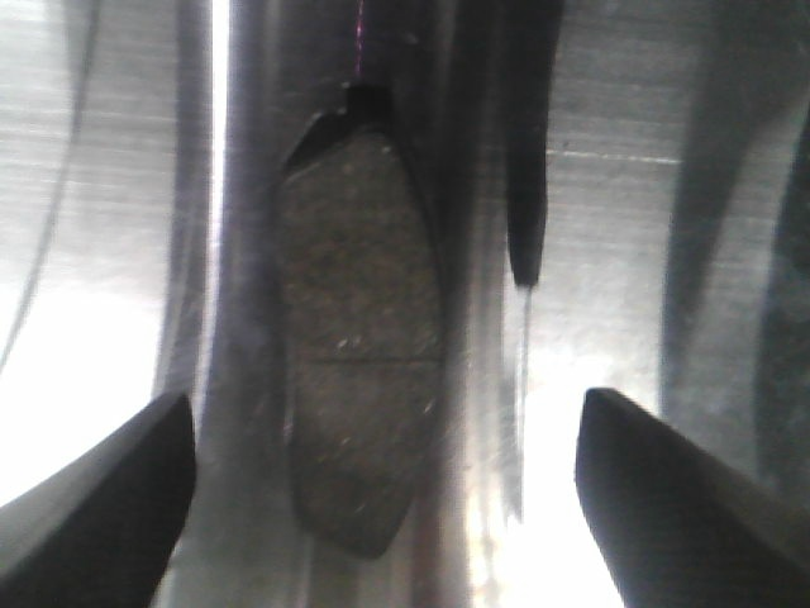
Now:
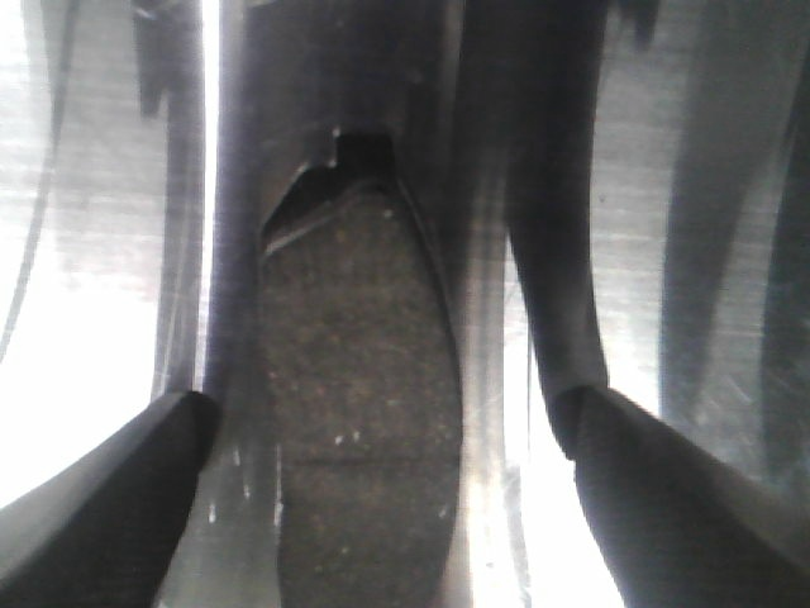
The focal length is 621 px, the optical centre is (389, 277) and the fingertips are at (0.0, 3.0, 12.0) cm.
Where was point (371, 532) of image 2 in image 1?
[367, 425]
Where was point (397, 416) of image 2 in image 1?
[391, 323]
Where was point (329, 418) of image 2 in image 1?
[335, 324]
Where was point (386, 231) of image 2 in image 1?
[384, 164]
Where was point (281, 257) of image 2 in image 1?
[298, 186]
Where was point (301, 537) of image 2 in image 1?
[309, 430]
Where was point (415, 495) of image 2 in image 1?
[405, 393]
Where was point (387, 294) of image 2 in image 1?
[385, 218]
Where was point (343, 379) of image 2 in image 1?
[347, 291]
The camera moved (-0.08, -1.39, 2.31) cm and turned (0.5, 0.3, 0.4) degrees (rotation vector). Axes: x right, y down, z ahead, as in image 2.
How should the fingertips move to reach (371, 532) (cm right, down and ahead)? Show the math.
Match in image 1: (367, 425)
Lens distortion: small
Corrected for the turn = (367, 425) rotated by (-0.5, -0.3, -0.4) degrees = (365, 431)
Disparity in y = 431 − 532 = -101 px
Pixels from centre = 431 − 277 = 154 px
Depth = (focal length × move down − pixels from centre × move ahead) / disparity = (621 × (-1.39) − 154 × 2.31) / (-101) = (-863.19 − 355.74) / (-101) = -1218.93 / (-101) = 12.1 cm
Right of the camera = (x − centre x) × depth / focal length = (371 − 389) × 12.1 / 621 = -0.4 cm
Down from the camera = (y − centre y) × depth / focal length = (532 − 277) × 12.1 / 621 = 5.0 cm
Offset = (right, down, depth) − fingertips = (-0.4, 5.0, 12.1) − (0.0, 3.0, 12.0) = (-0.4, 2.0, 0.1) cm
Between the fingers? no
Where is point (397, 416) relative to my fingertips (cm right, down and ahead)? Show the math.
Match in image 1: (391, 323)
Lens distortion: small
Corrected for the turn = (391, 323) rotated by (-0.5, -0.3, -0.4) degrees = (388, 328)
Disparity in y = 328 − 416 = -88 px
Pixels from centre = 328 − 277 = 51 px
Depth = (focal length × move down − pixels from centre × move ahead) / disparity = (621 × (-1.39) − 51 × 2.31) / (-88) = (-863.19 − 117.81) / (-88) = -981 / (-88) = 11.1 cm
Right of the camera = (x − centre x) × depth / focal length = (397 − 389) × 11.1 / 621 = 0.1 cm
Down from the camera = (y − centre y) × depth / focal length = (416 − 277) × 11.1 / 621 = 2.5 cm
Offset = (right, down, depth) − fingertips = (0.1, 2.5, 11.1) − (0.0, 3.0, 12.0) = (0.1, -0.5, -0.9) cm
Between the fingers? yes
